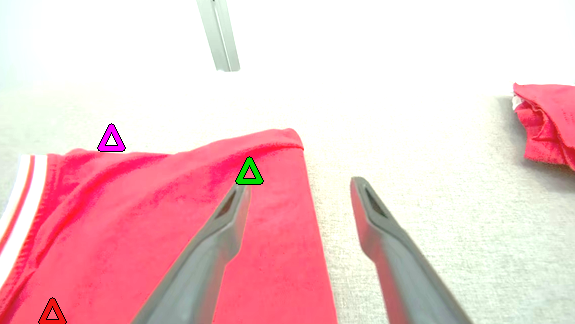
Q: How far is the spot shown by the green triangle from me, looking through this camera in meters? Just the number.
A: 0.191
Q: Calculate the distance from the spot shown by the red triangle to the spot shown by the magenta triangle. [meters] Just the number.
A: 0.200
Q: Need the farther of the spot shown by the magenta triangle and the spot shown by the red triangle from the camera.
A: spot shown by the magenta triangle
